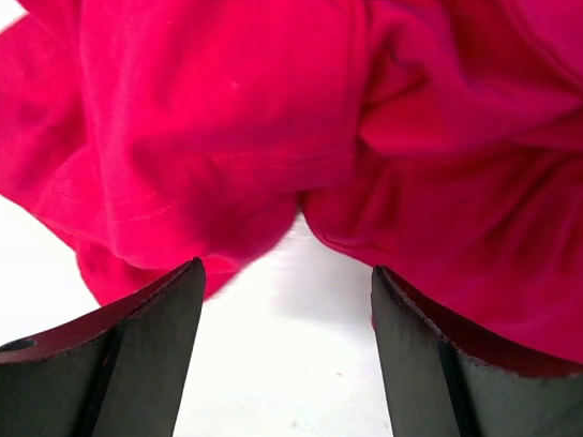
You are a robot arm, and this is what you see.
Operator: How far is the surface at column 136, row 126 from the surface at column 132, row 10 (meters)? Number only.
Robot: 0.039
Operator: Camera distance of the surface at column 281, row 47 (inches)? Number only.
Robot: 4.9
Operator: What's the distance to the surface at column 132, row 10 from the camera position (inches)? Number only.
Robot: 5.3
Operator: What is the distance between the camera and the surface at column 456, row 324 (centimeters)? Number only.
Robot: 9.0
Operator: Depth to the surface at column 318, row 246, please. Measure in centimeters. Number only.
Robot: 21.0
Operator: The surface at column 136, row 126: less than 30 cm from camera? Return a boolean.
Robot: True
